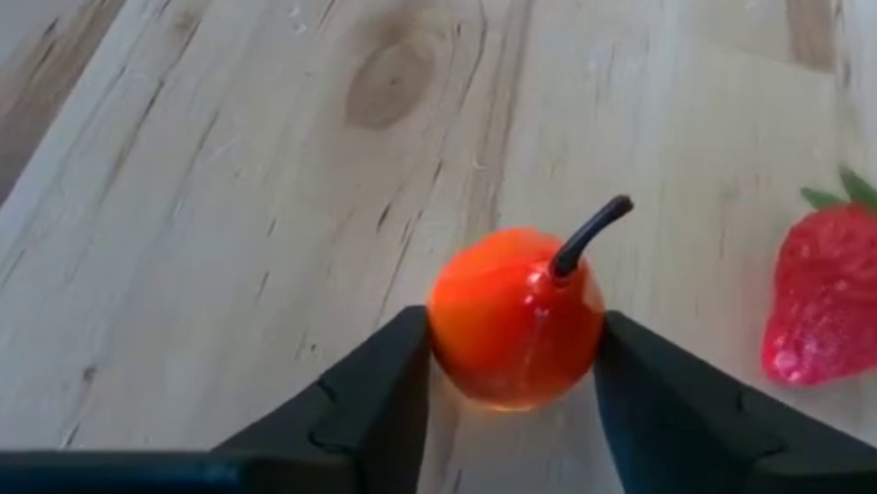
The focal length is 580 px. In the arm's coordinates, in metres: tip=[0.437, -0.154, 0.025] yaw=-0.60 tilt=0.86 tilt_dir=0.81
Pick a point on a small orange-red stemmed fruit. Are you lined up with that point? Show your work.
Small orange-red stemmed fruit: at (513, 313)
Spot straight below the gripper: (509, 343)
Offset right in the image ≈ -0.005 m
Offset up in the image ≈ -0.001 m
Image right, in the arm's axes = (cos(yaw), sin(yaw)) = (cos(-0.60), sin(-0.60)) = (0.825, -0.565)
Image up, in the arm's axes = (-sin(yaw), cos(yaw)) = (0.565, 0.825)
Move = offset right × image right + offset up × image up = -0.005 × (0.825, -0.565) + (-0.001) × (0.565, 0.825) = (-0.005, 0.002) m
Target = tip + move = (0.437, -0.154) + (-0.005, 0.002) = (0.432, -0.152) m
Length of the move = √((-0.005)² + 0.002²) = 0.005 m
Lined up (within 0.02 m)? 0.005 < 0.02, so yes
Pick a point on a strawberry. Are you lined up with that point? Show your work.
Strawberry: at (865, 294)
Spot straight below the gripper: (509, 343)
Offset right in the image ≈ 0.058 m
Offset up in the image ≈ 0.004 m
Image right, in the arm's axes = (cos(yaw), sin(yaw)) = (cos(-0.60), sin(-0.60)) = (0.825, -0.565)
Image up, in the arm's axes = (-sin(yaw), cos(yaw)) = (0.565, 0.825)
Move = offset right × image right + offset up × image up = 0.058 × (0.825, -0.565) + 0.004 × (0.565, 0.825) = (0.050, -0.029) m
Target = tip + move = (0.437, -0.154) + (0.050, -0.029) = (0.487, -0.183) m
Length of the move = √(0.050² + (-0.029)²) = 0.058 m
Lined up (within 0.02 m)? 0.058 ≥ 0.02, so no
